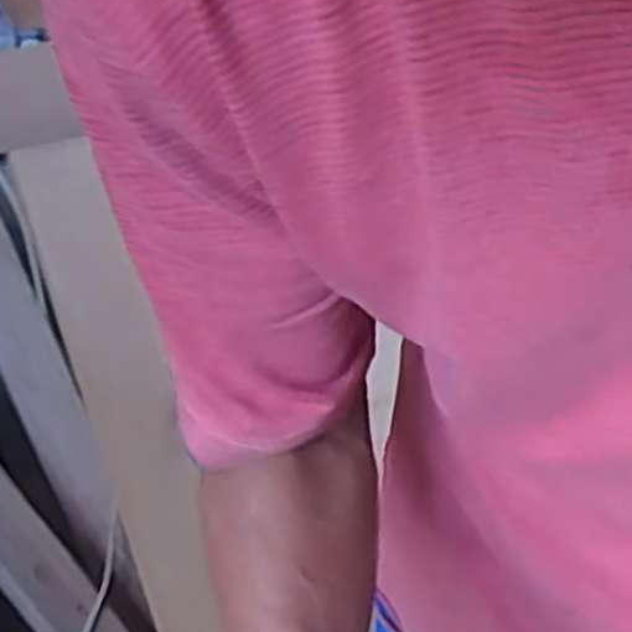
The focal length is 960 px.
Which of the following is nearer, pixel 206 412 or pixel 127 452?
pixel 206 412

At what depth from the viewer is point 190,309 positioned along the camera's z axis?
0.371 meters

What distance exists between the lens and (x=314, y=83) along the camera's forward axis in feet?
0.880

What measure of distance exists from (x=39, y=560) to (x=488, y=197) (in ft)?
3.914

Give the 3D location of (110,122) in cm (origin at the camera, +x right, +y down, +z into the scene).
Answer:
(-6.1, -5.7, 29.8)

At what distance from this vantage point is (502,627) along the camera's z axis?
55.1 cm

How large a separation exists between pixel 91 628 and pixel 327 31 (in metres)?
1.252

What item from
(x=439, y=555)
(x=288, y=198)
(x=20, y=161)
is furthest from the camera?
(x=20, y=161)

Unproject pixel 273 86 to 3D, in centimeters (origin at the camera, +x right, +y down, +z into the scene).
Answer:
(-1.1, -6.2, 26.8)

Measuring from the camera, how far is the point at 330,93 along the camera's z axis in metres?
0.269

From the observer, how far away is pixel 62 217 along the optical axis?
3.385ft

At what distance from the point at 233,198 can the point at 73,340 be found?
0.751m

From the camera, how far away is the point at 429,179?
10.91 inches

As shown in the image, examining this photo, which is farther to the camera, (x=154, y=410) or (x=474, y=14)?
(x=154, y=410)

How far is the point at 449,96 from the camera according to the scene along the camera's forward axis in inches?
10.09

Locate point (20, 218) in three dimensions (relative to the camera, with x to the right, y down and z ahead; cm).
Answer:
(-41.6, -13.5, 141.5)

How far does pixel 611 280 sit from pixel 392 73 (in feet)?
0.286

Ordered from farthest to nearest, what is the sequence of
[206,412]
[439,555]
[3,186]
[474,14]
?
[3,186] → [439,555] → [206,412] → [474,14]

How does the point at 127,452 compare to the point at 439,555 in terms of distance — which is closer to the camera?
the point at 439,555

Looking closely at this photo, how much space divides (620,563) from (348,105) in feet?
0.948

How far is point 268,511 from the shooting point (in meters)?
0.419

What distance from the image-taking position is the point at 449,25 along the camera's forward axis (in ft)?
0.802

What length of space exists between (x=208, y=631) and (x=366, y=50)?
3.372ft
